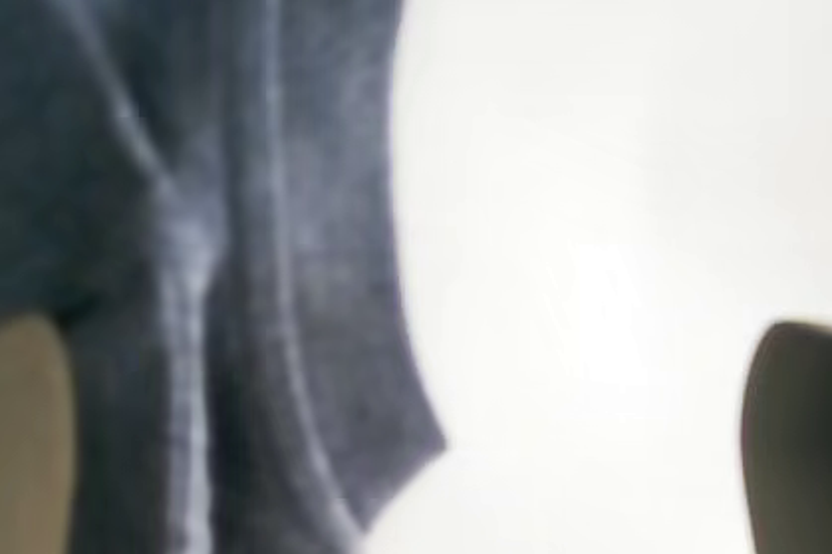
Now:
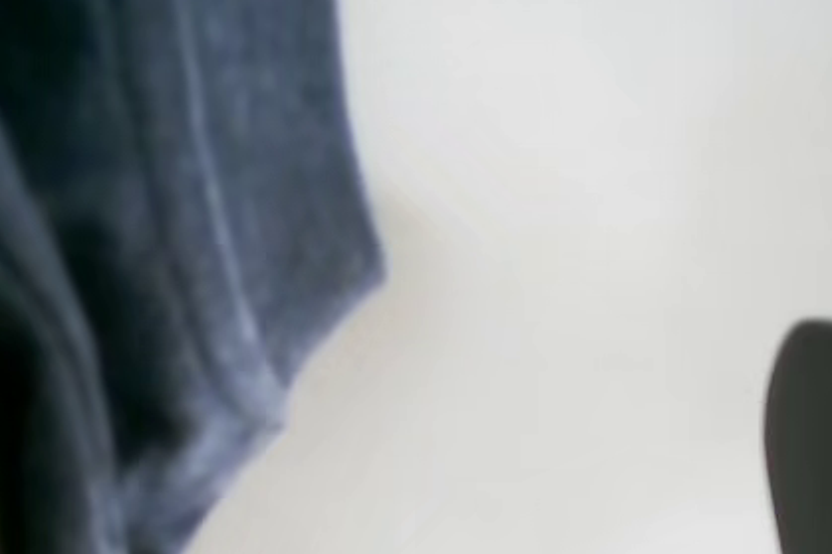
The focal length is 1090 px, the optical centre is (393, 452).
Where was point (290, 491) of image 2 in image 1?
out of view
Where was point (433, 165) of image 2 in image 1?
out of view
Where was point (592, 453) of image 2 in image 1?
out of view
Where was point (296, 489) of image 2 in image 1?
out of view
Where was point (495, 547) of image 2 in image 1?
out of view
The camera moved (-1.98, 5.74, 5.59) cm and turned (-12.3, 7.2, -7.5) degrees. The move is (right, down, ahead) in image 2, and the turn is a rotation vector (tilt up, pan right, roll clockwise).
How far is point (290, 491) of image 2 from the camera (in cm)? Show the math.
In image 1: out of view, so can't triangulate
Depth by eye ≈ 15.9 cm
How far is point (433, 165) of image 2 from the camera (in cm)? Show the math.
In image 1: out of view, so can't triangulate
Depth by eye ≈ 14.4 cm
